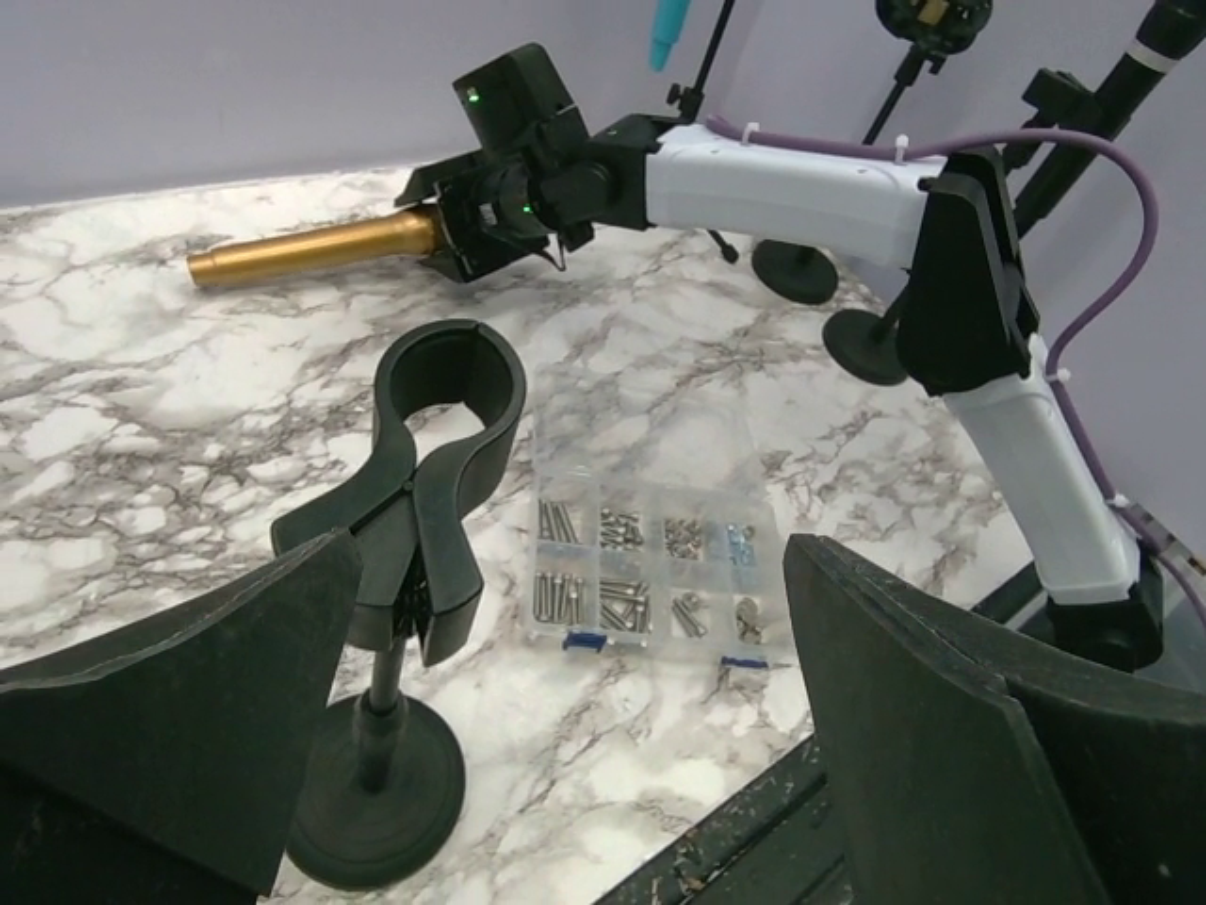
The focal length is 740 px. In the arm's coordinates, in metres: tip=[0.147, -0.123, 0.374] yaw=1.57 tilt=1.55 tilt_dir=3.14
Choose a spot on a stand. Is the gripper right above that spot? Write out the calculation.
Stand: at (383, 796)
Where the gripper would land: (433, 875)
Offset right in the image ≈ -0.035 m
Offset up in the image ≈ 0.037 m
Image right, in the arm's axes = (cos(yaw), sin(yaw)) = (cos(1.57), sin(1.57)) = (0.001, 1.000)
Image up, in the arm's axes = (-sin(yaw), cos(yaw)) = (-1.000, 0.001)
Move = offset right * image right + offset up * image up = -0.035 * (0.001, 1.000) + 0.037 * (-1.000, 0.001) = (-0.037, -0.035) m
Target = tip + move = (0.147, -0.123) + (-0.037, -0.035) = (0.110, -0.158) m
Distance to move = sqrt((-0.037)^2 + (-0.035)^2) = 0.051 m
Lined up (within 0.02 m)? 0.051 >= 0.02, so no
